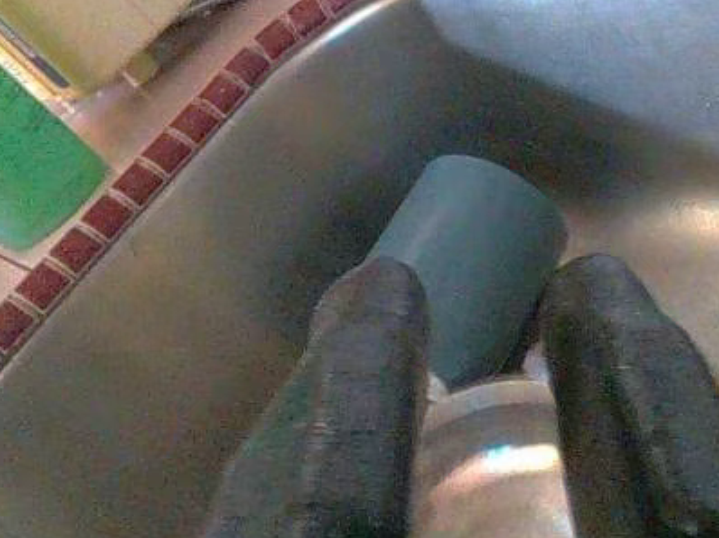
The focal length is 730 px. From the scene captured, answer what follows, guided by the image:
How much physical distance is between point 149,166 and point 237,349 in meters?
0.092

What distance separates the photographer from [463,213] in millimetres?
312

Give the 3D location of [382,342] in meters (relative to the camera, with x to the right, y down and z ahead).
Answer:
(0.002, 0.008, 0.075)

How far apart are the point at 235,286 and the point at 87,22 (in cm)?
14.8

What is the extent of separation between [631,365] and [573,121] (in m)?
0.261

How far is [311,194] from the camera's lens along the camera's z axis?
0.358 metres

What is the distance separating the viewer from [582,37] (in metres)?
0.264

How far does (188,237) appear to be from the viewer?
1.090ft

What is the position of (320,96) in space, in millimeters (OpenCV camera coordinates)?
(-18, -81, 344)

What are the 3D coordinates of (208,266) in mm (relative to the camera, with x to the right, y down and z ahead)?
(-68, -1, 339)

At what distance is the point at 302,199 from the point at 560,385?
280 mm

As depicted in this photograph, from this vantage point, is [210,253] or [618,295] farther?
[210,253]

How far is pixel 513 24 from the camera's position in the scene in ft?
0.927

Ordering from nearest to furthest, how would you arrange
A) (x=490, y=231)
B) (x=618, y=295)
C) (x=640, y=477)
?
(x=640, y=477) → (x=618, y=295) → (x=490, y=231)

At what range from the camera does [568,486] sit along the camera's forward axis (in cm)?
8.2

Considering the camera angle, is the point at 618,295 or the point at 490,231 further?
the point at 490,231

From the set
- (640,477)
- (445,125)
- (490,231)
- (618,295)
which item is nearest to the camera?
(640,477)

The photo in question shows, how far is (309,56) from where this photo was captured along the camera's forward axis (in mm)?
337

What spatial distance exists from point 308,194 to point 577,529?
0.291 m

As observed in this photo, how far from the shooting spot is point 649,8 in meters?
0.233

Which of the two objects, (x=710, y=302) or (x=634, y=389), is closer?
(x=634, y=389)

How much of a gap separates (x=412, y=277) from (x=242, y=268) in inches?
10.18

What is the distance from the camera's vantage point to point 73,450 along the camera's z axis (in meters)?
0.310
